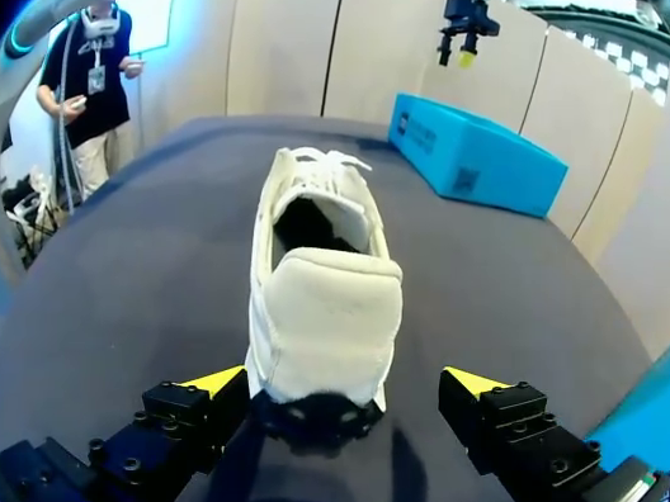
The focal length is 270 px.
Input: Find the distance between point (489, 368) and the camera.
Output: 180 mm
Input: Estimate the distance from the camera to point (137, 145).
Output: 1523 mm
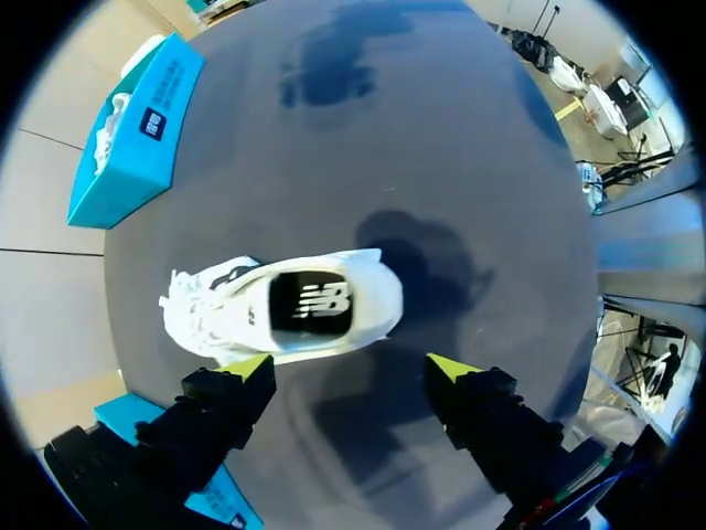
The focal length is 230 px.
Input: Find the distance between the white shoe near (297, 309) and the camera.
Output: 210 mm
Input: Estimate the distance from the camera to point (318, 445).
Output: 248 mm
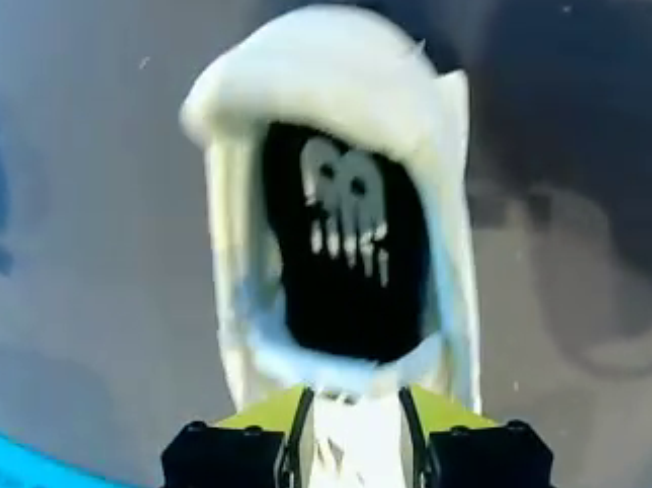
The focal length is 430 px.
Input: Find the distance between the black insole near (343, 235) and the camera.
Output: 162 mm
Input: Estimate the distance from the camera to point (150, 233).
Output: 226 mm
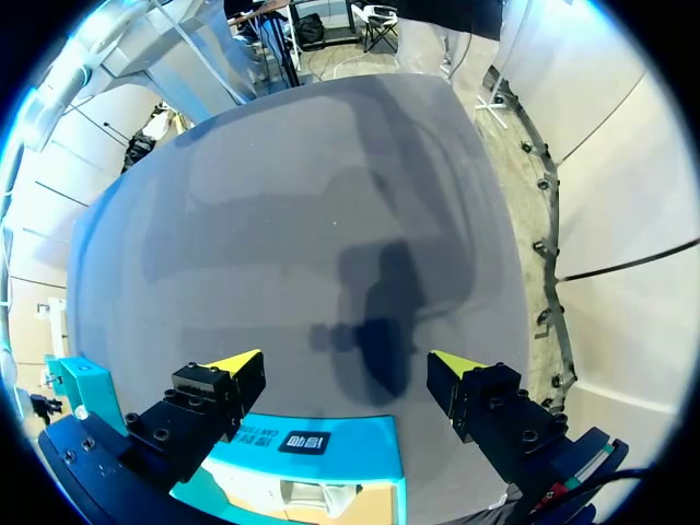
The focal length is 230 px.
Input: Find the distance between point (310, 371) and the camera.
Output: 301 mm
Input: Estimate the distance from the camera to the dark table near (329, 219).
Output: 335 mm
